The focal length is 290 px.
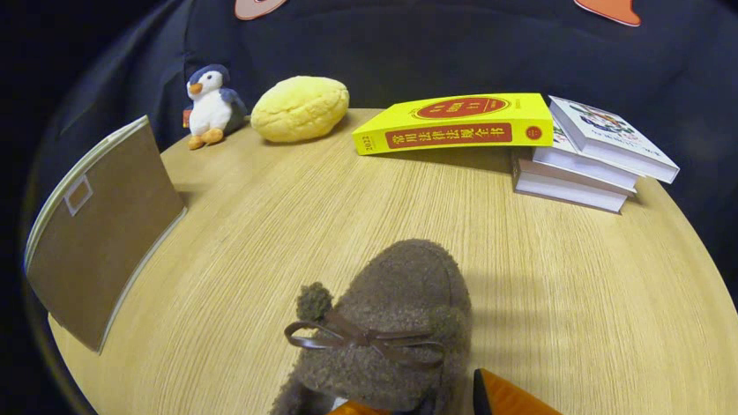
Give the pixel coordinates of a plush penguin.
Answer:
(212,105)

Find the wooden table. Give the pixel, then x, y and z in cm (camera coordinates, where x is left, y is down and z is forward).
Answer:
(594, 307), at (-18.9, 9.3, 17.6)

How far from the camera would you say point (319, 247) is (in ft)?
0.905

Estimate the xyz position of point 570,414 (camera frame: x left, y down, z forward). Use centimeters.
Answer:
(-12.5, 15.4, 10.6)

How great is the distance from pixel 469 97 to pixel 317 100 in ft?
0.797

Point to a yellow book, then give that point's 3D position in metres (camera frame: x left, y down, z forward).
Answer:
(456, 124), at (-0.098, -0.118, 0.328)

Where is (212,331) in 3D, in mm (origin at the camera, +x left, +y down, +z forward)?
(146, 110, 205)

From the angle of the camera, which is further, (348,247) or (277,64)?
(277,64)

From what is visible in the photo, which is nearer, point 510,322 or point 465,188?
point 510,322

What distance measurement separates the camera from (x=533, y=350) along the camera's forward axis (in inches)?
6.22

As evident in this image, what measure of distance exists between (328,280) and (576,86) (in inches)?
24.49

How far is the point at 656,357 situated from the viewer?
0.379 feet

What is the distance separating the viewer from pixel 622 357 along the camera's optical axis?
0.129 metres

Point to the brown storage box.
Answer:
(101, 230)

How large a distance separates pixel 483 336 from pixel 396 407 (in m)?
0.120

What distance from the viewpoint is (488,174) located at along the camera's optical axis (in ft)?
1.145

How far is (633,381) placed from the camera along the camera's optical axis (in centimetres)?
10.8

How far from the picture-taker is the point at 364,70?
24.78 inches

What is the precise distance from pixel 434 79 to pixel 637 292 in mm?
596

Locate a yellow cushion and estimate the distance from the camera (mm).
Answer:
[300,109], 434 mm

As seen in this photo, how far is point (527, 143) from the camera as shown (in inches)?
11.65

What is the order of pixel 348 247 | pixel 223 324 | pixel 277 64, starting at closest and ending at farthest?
1. pixel 223 324
2. pixel 348 247
3. pixel 277 64
